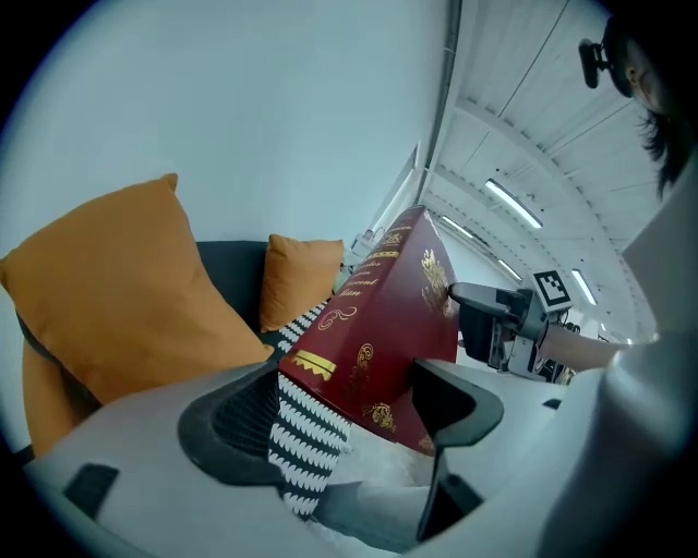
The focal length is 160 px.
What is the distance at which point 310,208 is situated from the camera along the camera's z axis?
2.538ft

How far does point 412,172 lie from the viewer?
297.3 centimetres

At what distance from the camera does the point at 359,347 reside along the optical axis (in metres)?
0.071

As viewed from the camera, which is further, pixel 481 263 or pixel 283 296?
pixel 481 263

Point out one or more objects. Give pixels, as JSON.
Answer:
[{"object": "book", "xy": [382, 326]}]

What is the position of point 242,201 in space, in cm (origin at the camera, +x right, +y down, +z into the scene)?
(-33.4, -25.5, 43.2)

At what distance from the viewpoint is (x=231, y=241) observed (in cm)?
46.5

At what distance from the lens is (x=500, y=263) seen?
4.148 metres

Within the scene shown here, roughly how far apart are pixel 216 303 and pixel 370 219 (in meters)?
1.793

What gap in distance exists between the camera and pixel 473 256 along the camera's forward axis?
4.434 m

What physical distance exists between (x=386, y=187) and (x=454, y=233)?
4119 mm

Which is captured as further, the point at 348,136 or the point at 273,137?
the point at 348,136

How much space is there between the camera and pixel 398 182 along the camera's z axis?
109.84 inches

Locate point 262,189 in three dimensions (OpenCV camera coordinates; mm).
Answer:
(-290, -312, 468)

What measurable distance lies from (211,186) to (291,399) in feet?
2.067

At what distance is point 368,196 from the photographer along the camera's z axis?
1.350 metres

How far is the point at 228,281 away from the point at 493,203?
4334 millimetres

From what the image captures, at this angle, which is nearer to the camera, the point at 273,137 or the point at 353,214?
the point at 273,137
